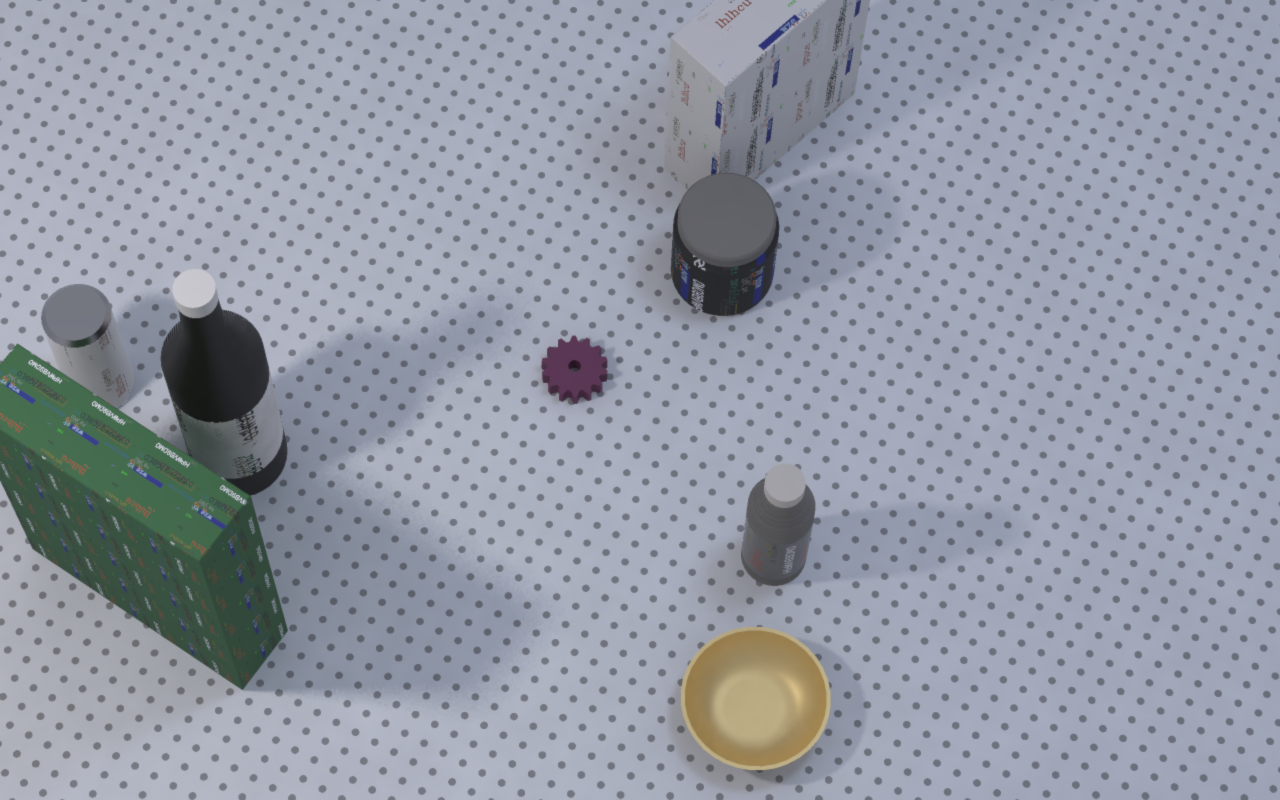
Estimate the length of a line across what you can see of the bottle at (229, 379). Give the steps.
Actual size ≈ 7.4 cm
Edge pixels: (170, 396), (268, 368)
Apparent size = √((268 − 170)² + (396 − 368)²) = 102 px
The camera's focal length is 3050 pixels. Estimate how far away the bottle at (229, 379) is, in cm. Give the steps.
Distance = focal length × actual size ÷ apparent size = 3050 × 7.4 ÷ 102 = 221.3 cm
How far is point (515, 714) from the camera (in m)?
2.319
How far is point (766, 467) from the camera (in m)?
2.403
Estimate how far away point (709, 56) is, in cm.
230.3
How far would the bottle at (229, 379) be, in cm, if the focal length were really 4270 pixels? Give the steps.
Distance = focal length × actual size ÷ apparent size = 4270 × 7.4 ÷ 102 = 309.8 cm
